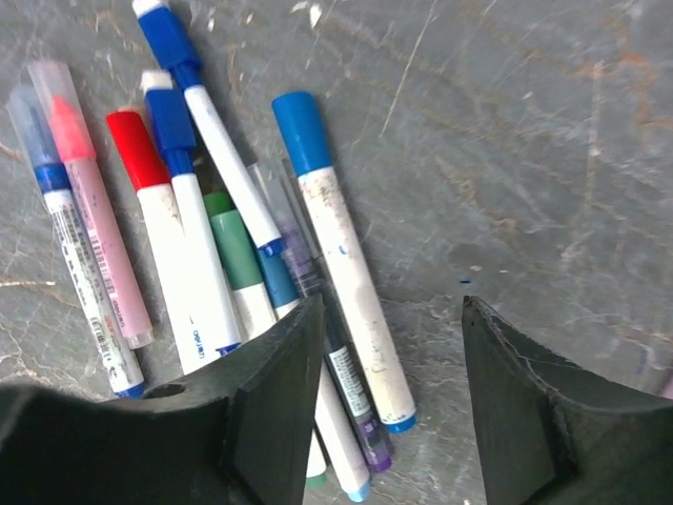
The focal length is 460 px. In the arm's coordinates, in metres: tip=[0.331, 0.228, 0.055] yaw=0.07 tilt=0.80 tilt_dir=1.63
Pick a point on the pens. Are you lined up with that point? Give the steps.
Pens: at (218, 242)
Going straight down, the gripper lands at: (393, 284)
Gap right in the image ~ -0.068 m
Gap up in the image ~ 0.020 m
Image right, in the arm's axes = (cos(yaw), sin(yaw)) = (cos(0.07), sin(0.07)) = (0.998, 0.070)
Image up, in the arm's axes = (-sin(yaw), cos(yaw)) = (-0.070, 0.998)
Move = gap right * image right + gap up * image up = -0.068 * (0.998, 0.070) + 0.020 * (-0.070, 0.998) = (-0.069, 0.015) m
Goal = tip + move = (0.331, 0.228) + (-0.069, 0.015) = (0.262, 0.243) m
Distance to move = sqrt((-0.069)**2 + 0.015**2) = 0.071 m
Lined up (within 0.02 m)? 0.071 >= 0.02, so no
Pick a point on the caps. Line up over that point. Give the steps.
Caps: at (136, 149)
Going straight down, the gripper lands at: (393, 284)
Gap right in the image ~ -0.096 m
Gap up in the image ~ 0.055 m
Image right, in the arm's axes = (cos(yaw), sin(yaw)) = (cos(0.07), sin(0.07)) = (0.998, 0.070)
Image up, in the arm's axes = (-sin(yaw), cos(yaw)) = (-0.070, 0.998)
Move = gap right * image right + gap up * image up = -0.096 * (0.998, 0.070) + 0.055 * (-0.070, 0.998) = (-0.100, 0.048) m
Goal = tip + move = (0.331, 0.228) + (-0.100, 0.048) = (0.231, 0.276) m
Distance to move = sqrt((-0.100)**2 + 0.048**2) = 0.111 m
Already lined up (within 0.02 m)? 0.111 >= 0.02, so no
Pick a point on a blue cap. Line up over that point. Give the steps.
Blue cap: at (300, 132)
Going straight down, the gripper lands at: (393, 284)
Gap right in the image ~ -0.036 m
Gap up in the image ~ 0.062 m
Image right, in the arm's axes = (cos(yaw), sin(yaw)) = (cos(0.07), sin(0.07)) = (0.998, 0.070)
Image up, in the arm's axes = (-sin(yaw), cos(yaw)) = (-0.070, 0.998)
Move = gap right * image right + gap up * image up = -0.036 * (0.998, 0.070) + 0.062 * (-0.070, 0.998) = (-0.040, 0.059) m
Goal = tip + move = (0.331, 0.228) + (-0.040, 0.059) = (0.291, 0.287) m
Distance to move = sqrt((-0.040)**2 + 0.059**2) = 0.071 m
Already lined up (within 0.02 m)? 0.071 >= 0.02, so no
